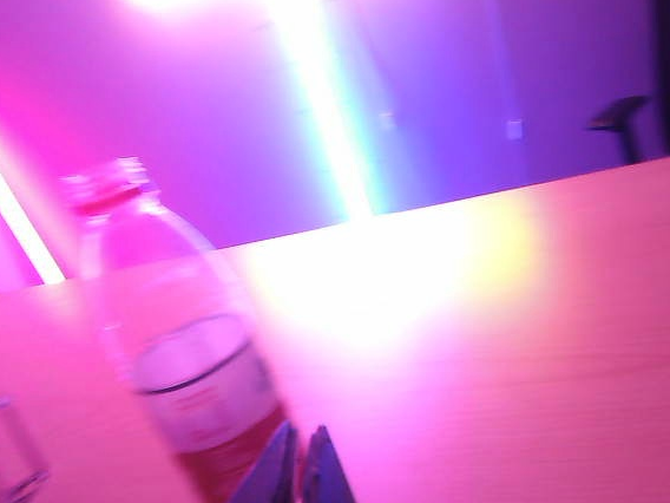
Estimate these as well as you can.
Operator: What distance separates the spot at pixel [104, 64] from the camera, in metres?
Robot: 2.072 metres.
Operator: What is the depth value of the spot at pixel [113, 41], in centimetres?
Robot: 202.3 centimetres.
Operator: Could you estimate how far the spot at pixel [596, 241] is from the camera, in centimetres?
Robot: 50.7 centimetres.
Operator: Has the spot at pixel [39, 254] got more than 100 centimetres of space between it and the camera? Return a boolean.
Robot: True
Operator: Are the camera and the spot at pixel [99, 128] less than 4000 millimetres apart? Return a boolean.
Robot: True
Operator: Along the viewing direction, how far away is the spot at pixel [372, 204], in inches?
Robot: 80.7 inches.
